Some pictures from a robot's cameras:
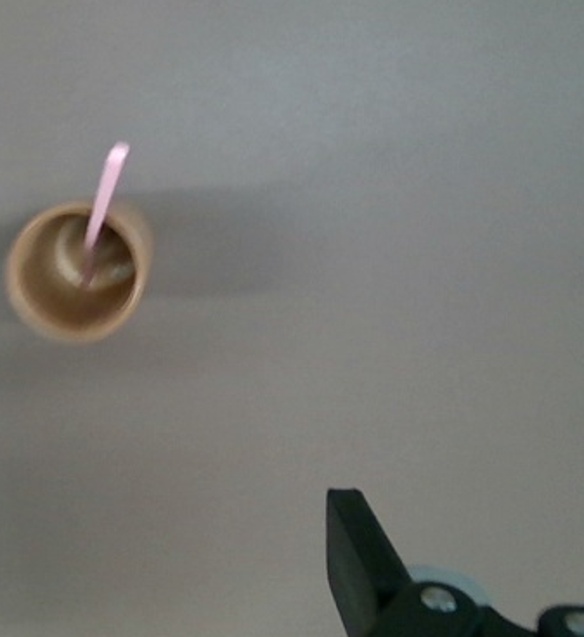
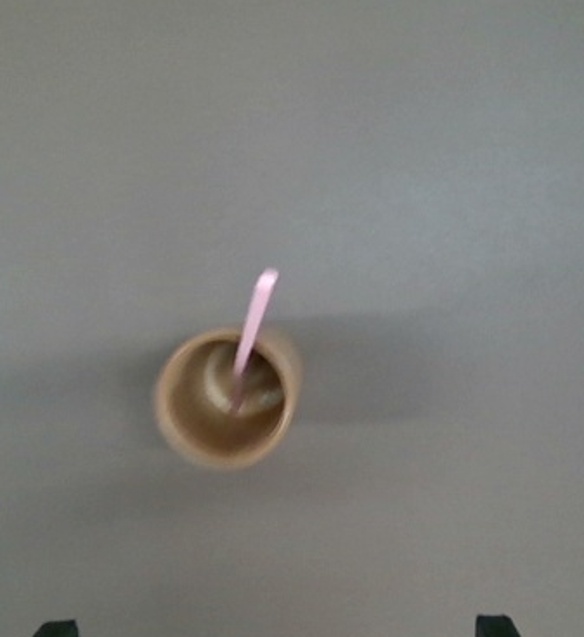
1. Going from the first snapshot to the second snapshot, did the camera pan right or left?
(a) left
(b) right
(a)
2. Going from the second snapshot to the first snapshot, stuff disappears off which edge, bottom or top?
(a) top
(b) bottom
(a)
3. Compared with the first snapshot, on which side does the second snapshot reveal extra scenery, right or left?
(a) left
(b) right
(a)
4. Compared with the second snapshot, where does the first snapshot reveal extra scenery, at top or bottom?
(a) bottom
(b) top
(a)
